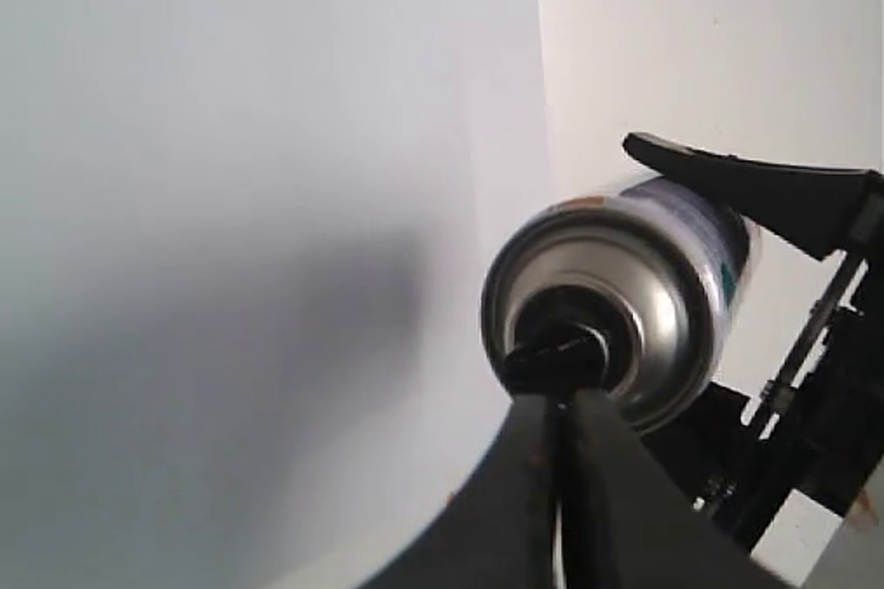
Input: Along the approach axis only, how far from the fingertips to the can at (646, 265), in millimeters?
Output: 57 millimeters
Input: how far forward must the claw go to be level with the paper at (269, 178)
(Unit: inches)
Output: 7.2 inches
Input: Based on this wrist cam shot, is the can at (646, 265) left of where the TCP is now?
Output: No
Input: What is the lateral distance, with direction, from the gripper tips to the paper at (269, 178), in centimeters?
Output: 9.8 centimeters to the left
